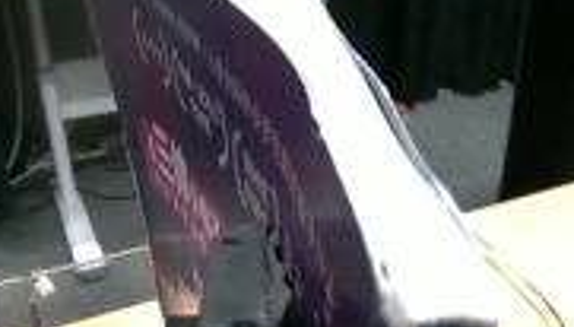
Compared with the spot at pixel (537, 131), the spot at pixel (90, 65) is farther from the lens by 0.3 metres.
The distance between the camera and the spot at pixel (556, 112) comes out to 1.5 metres.
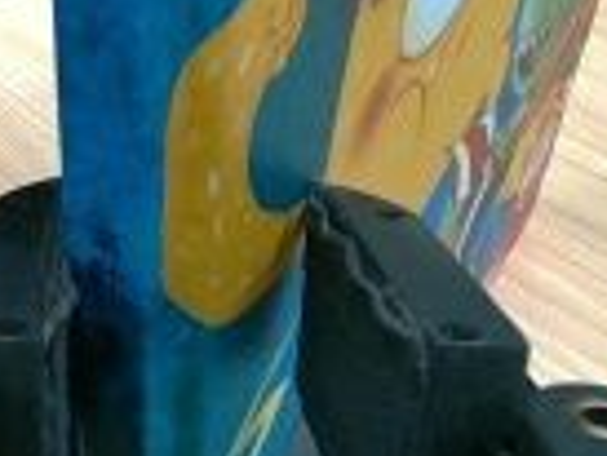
The distance between the camera and the spot at pixel (325, 312) comes out to 0.1 metres.
